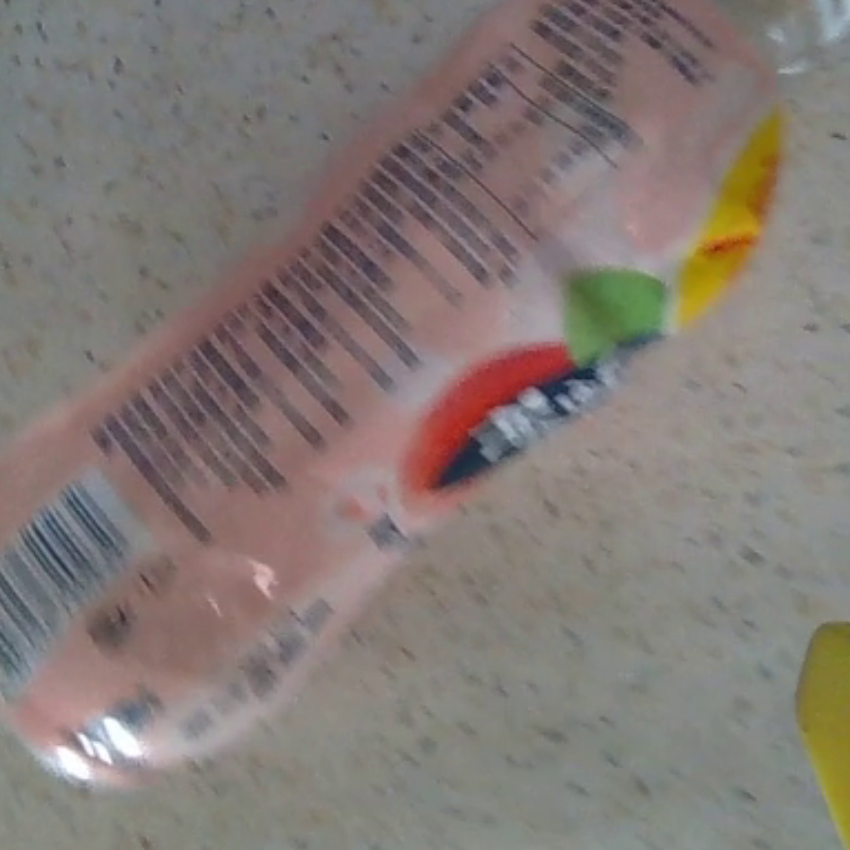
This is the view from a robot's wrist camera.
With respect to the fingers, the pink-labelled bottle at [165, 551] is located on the left.
